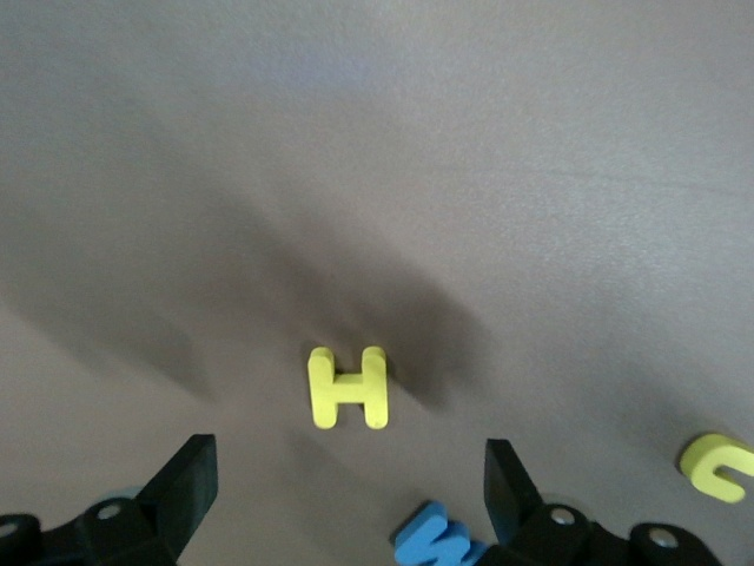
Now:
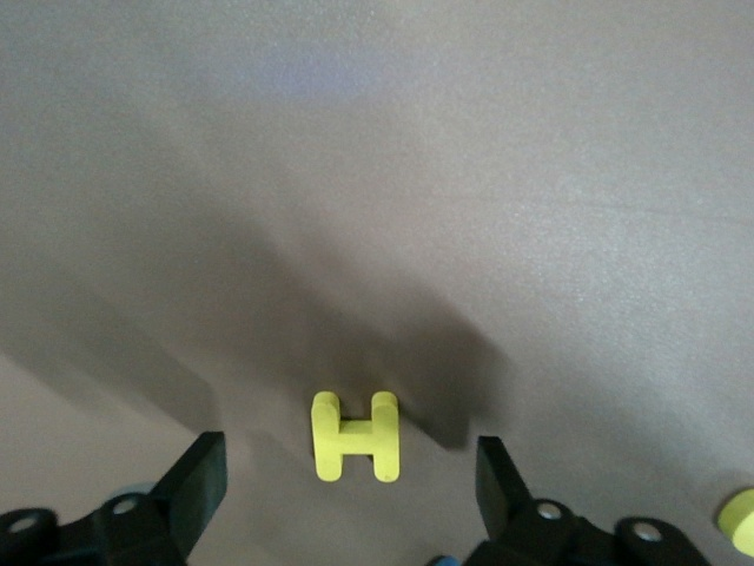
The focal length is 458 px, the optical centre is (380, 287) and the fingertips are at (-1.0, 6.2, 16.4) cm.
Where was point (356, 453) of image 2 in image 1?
[349, 401]
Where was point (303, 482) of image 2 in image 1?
[301, 430]
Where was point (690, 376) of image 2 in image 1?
[649, 329]
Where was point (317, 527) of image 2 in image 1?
[316, 473]
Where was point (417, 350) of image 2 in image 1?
[402, 308]
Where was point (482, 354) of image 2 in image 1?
[458, 310]
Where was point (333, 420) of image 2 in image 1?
[328, 371]
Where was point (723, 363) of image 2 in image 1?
[678, 316]
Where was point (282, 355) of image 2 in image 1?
[279, 314]
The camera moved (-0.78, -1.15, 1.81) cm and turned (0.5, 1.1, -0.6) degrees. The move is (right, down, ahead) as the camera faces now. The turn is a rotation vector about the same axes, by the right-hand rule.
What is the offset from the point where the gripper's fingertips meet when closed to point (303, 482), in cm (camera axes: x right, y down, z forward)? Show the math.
Same point in image 1: (301, 430)
Lens distortion: small
Corrected for the turn = (301, 430) rotated by (-0.5, -1.1, 0.6) degrees = (290, 434)
Shift in y = 434 - 482 = -48 px
Pixels from centre = 434 - 287 = 147 px
Depth = (focal length * move down - pixels from centre * move ahead) / shift = (458 * (-1.15) - 147 * 1.81) / (-48) = (-526.7 - 266.07) / (-48) = -792.77 / (-48) = 16.5 cm
Right of the camera = (x - centre x) * depth / focal length = (303 - 380) * 16.5 / 458 = -2.8 cm
Down from the camera = (y - centre y) * depth / focal length = (482 - 287) * 16.5 / 458 = 7.0 cm
Offset = (right, down, depth) - fingertips = (-2.8, 7.0, 16.5) - (-1.0, 6.2, 16.4) = (-1.8, 0.8, 0.1) cm
Between the fingers? yes
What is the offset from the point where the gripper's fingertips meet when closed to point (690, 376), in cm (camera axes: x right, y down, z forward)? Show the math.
Same point in image 1: (649, 329)
Lens distortion: small
Corrected for the turn = (649, 329) rotated by (-0.5, -1.1, 0.6) degrees = (637, 335)
Shift in x = 637 - 690 = -53 px
Pixels from centre = 637 - 380 = 257 px
Depth = (focal length * move right - pixels from centre * move ahead) / shift = (458 * (-0.78) - 257 * 1.81) / (-53) = (-357.24 - 465.17) / (-53) = -822.41 / (-53) = 15.5 cm
Right of the camera = (x - centre x) * depth / focal length = (690 - 380) * 15.5 / 458 = 10.5 cm
Down from the camera = (y - centre y) * depth / focal length = (376 - 287) * 15.5 / 458 = 3.0 cm
Offset = (right, down, depth) - fingertips = (10.5, 3.0, 15.5) - (-1.0, 6.2, 16.4) = (11.5, -3.2, -0.9) cm
Between the fingers? no
